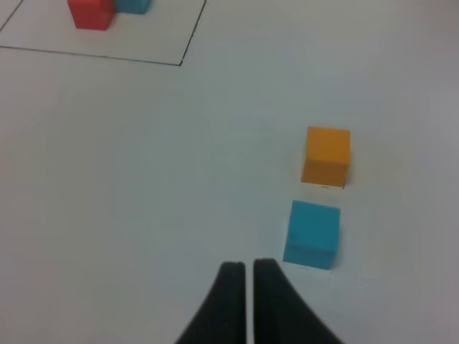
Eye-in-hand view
Horizontal centring requires the red cube at (93, 14) to move toward the right.
If the red cube at (93, 14) were picked up and set down at the orange cube at (327, 161), it would have traveled across the image to the right.
the depth move for the cyan-blue block at (313, 236) to reach the red cube at (93, 14), relative to the camera, is farther
In this shot, the vertical image direction of the cyan-blue block at (313, 236) with respect to the red cube at (93, 14) is down.
In this photo, the way the cyan-blue block at (313, 236) must go, left or right, to reach the red cube at (93, 14) is left.
